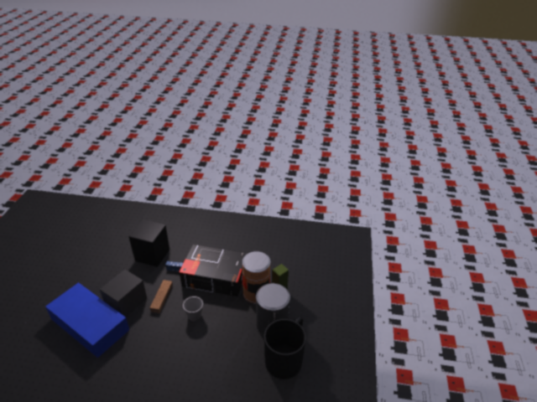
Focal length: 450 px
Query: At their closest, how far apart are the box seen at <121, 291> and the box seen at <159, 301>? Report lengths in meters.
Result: 0.024
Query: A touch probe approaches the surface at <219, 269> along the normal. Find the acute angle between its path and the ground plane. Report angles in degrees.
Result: 90
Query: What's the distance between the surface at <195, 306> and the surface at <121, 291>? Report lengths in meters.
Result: 0.175
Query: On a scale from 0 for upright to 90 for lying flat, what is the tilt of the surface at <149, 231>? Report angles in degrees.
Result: 90
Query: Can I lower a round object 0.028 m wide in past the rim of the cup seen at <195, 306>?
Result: yes
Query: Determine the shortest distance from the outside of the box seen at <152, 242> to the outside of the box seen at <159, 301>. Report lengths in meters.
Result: 0.063
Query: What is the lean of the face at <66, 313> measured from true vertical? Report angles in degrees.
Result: 90
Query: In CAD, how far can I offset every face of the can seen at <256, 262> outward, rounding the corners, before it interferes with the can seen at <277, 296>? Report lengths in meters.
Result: 0.031
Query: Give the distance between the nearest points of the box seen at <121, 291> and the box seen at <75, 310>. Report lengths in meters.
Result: 0.009
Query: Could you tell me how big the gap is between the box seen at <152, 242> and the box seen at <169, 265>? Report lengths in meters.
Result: 0.025
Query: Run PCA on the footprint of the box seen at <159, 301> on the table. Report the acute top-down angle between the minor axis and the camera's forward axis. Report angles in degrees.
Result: 79
